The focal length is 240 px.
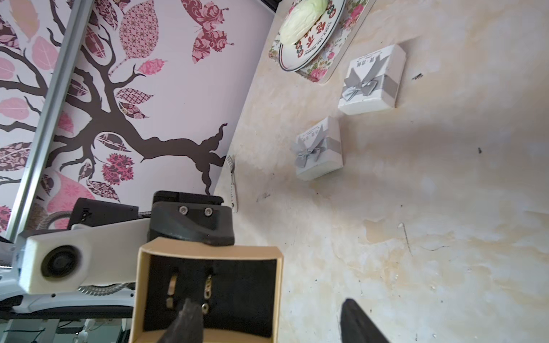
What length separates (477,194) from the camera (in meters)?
0.234

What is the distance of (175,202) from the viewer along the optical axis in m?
0.200

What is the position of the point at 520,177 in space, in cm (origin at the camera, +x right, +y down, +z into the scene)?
(21.5, 0.5, 21.4)

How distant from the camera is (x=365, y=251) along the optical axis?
0.308 metres

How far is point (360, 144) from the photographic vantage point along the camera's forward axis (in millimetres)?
361

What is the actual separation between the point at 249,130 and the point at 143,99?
1.004 ft

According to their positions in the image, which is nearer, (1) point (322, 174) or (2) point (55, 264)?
(2) point (55, 264)

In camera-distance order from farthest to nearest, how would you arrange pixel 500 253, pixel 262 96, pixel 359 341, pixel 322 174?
pixel 262 96 → pixel 322 174 → pixel 500 253 → pixel 359 341

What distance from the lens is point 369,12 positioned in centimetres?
42.4

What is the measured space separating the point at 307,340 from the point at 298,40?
552mm

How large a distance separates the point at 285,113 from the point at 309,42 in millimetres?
149

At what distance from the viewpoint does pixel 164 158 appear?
28.75 inches

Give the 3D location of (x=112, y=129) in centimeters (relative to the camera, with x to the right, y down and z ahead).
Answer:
(-43.7, -10.6, 65.0)

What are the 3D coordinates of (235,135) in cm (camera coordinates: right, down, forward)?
(-12.3, -10.5, 75.2)

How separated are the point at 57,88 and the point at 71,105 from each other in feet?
0.159

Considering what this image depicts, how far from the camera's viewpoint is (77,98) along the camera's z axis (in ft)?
1.973

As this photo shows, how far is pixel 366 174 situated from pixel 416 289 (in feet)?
0.472

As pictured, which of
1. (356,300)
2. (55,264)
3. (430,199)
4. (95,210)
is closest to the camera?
(55,264)

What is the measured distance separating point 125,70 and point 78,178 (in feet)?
0.958

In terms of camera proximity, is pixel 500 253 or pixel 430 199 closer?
pixel 500 253

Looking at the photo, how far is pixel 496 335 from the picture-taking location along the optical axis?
7.77 inches

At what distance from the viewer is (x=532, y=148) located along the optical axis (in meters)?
0.214

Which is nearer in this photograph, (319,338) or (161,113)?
(319,338)
